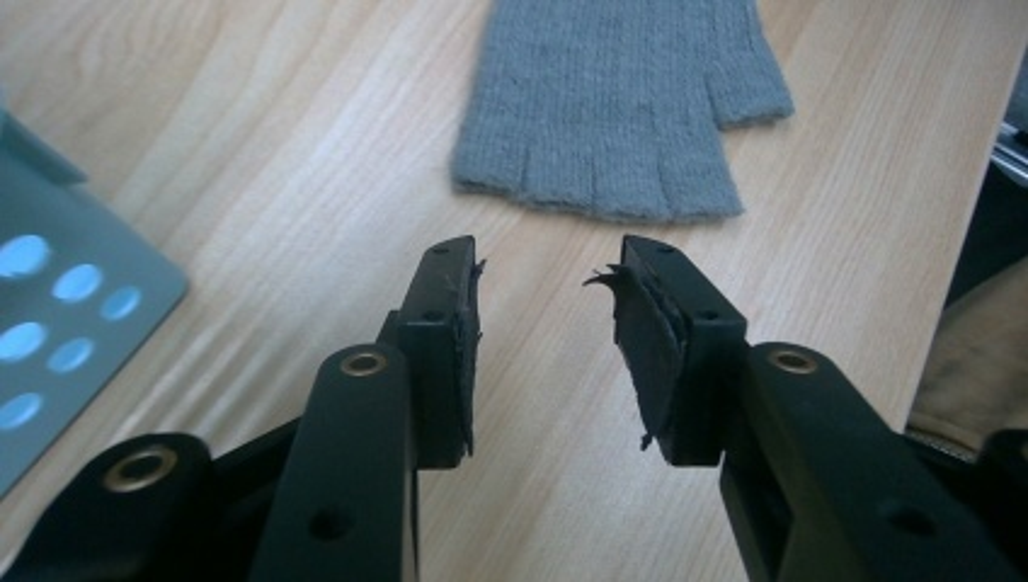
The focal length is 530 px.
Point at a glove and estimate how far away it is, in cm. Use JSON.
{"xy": [614, 78], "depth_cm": 17.8}
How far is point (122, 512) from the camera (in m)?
0.051
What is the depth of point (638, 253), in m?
0.102
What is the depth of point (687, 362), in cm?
7.9
